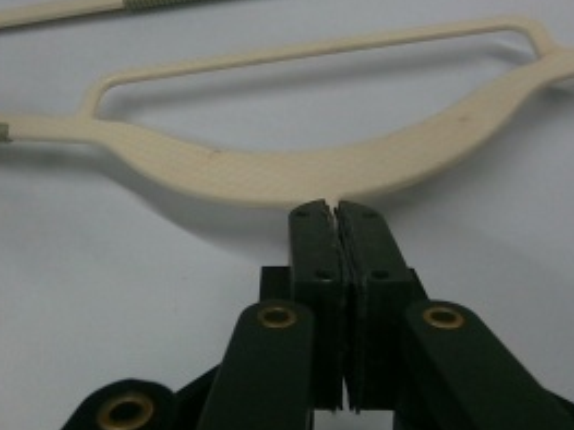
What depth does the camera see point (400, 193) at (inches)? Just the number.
5.3
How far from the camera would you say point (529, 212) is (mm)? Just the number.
134
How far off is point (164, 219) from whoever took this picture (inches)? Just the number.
5.9
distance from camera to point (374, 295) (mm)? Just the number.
74
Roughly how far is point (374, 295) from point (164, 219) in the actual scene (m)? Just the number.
0.093
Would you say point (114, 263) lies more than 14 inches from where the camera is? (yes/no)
no
